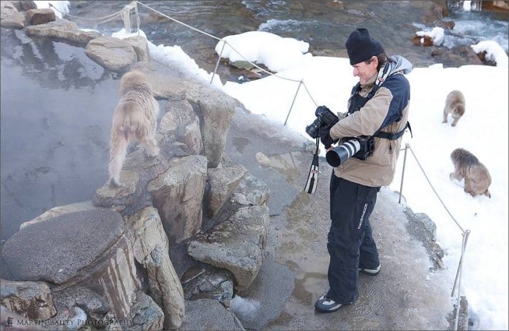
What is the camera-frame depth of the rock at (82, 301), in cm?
273.2
